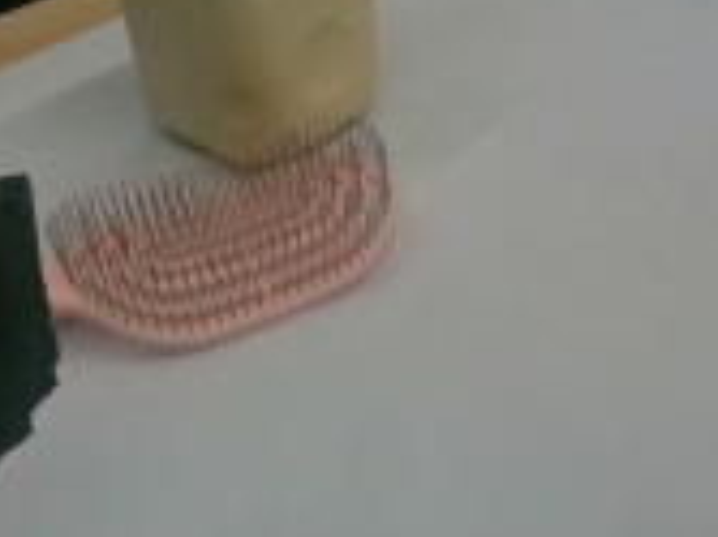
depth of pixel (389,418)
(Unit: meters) 0.286 meters.
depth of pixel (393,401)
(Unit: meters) 0.291 meters.
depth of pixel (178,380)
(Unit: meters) 0.304 meters.
